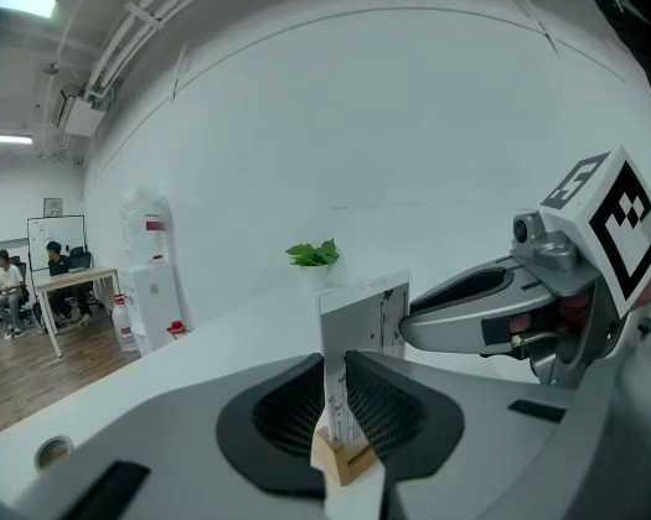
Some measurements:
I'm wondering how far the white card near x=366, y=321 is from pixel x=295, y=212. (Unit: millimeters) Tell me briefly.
As the crow flies, pixel x=295, y=212 to the white card near x=366, y=321 is 664 mm.

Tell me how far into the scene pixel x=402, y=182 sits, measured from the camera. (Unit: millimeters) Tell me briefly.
The z-distance from the camera to pixel x=402, y=182 is 608 mm.

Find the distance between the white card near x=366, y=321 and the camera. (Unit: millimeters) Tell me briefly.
The white card near x=366, y=321 appears at a camera distance of 122 mm.

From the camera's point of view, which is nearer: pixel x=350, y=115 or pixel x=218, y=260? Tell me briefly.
Checking pixel x=350, y=115 against pixel x=218, y=260, the one with less depth is pixel x=350, y=115.

